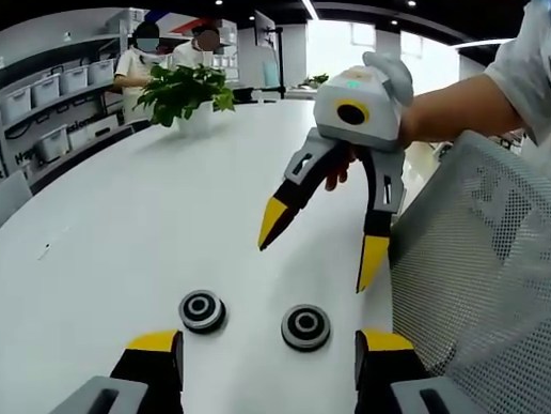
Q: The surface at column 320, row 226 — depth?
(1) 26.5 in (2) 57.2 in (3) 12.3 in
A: 3
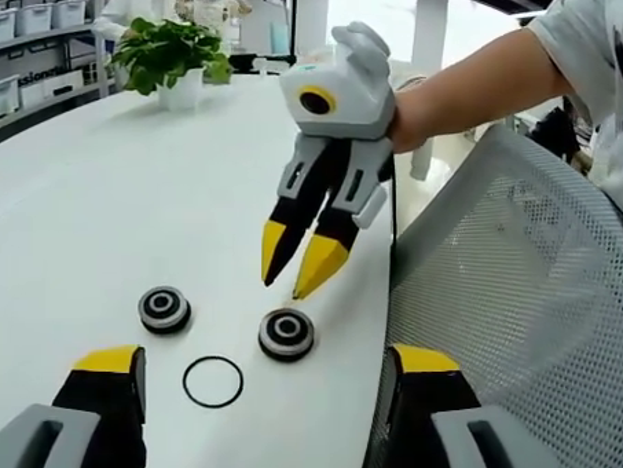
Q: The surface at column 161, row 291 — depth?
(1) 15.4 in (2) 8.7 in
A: 2
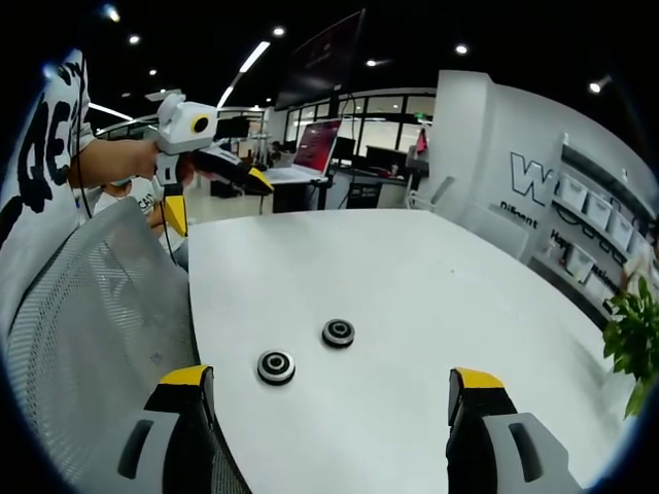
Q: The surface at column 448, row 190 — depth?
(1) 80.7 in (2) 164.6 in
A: 1
